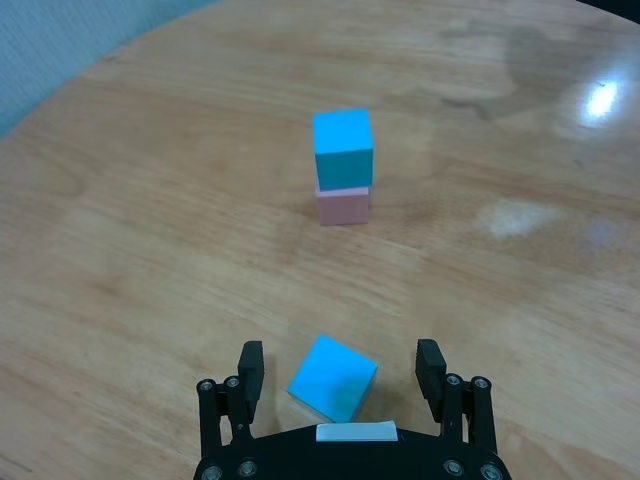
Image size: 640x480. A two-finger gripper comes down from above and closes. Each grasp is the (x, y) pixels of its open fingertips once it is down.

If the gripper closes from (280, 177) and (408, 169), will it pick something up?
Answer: Yes

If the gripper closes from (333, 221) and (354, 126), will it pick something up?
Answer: Yes

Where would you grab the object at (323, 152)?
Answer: [[297, 175], [390, 169]]

